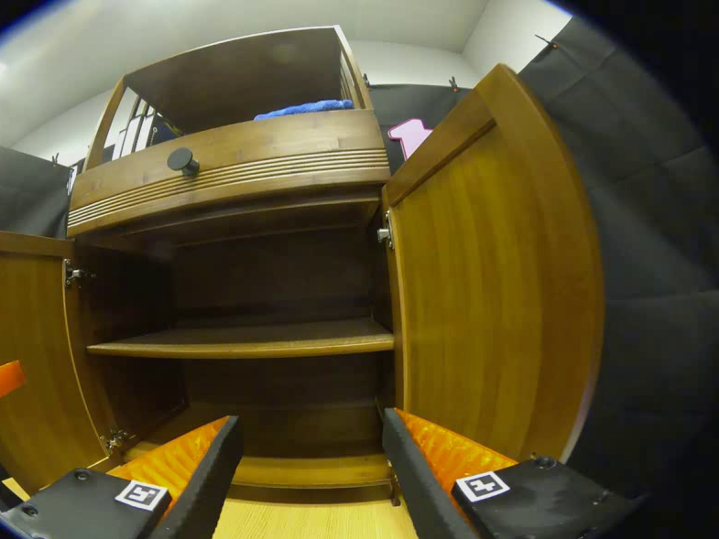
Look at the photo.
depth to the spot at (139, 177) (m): 0.374
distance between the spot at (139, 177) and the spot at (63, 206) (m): 0.999
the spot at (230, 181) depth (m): 0.386
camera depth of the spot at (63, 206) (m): 0.763
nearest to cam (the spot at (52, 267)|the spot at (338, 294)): spot at (52, 267)
